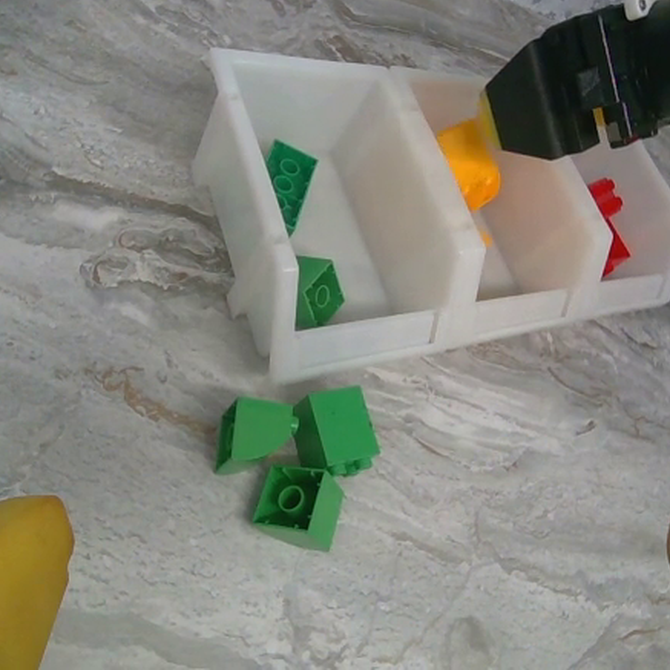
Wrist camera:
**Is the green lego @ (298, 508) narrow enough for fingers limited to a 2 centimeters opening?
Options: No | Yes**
No

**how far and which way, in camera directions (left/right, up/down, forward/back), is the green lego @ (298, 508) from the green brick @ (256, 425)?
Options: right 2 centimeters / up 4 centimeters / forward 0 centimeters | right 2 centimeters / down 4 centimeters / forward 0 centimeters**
right 2 centimeters / down 4 centimeters / forward 0 centimeters

